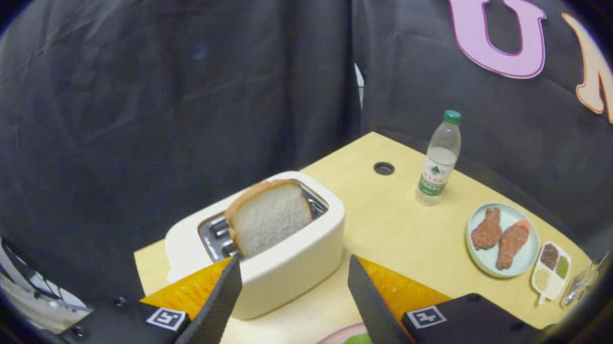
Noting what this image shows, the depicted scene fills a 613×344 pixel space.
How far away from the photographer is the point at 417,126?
0.667 m

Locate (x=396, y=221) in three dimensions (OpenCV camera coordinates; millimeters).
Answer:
(179, 112, 424)

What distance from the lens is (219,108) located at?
569 millimetres

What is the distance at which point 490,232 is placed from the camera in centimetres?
33.5

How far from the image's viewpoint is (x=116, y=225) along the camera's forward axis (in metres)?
0.513

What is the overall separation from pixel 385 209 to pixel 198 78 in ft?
1.867

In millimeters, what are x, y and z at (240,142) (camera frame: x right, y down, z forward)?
(-194, -99, 649)

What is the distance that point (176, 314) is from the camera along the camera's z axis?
63mm

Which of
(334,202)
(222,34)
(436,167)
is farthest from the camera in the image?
(222,34)

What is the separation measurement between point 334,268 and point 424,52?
2.143ft

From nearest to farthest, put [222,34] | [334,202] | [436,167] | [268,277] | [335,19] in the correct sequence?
[268,277]
[334,202]
[436,167]
[222,34]
[335,19]

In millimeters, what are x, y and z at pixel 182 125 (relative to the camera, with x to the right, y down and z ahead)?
(-325, -140, 529)

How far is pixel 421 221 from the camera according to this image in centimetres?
41.5

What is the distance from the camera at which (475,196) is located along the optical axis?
17.58 inches

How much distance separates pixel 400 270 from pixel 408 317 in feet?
1.041

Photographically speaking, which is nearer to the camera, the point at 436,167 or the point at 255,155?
the point at 436,167

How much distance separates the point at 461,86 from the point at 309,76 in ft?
1.490

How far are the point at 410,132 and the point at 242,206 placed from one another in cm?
66.8

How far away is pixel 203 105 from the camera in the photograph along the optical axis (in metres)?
0.539

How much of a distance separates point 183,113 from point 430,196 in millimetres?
628

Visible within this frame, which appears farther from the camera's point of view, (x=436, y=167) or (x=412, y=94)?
(x=412, y=94)

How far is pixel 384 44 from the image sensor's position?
57.1cm
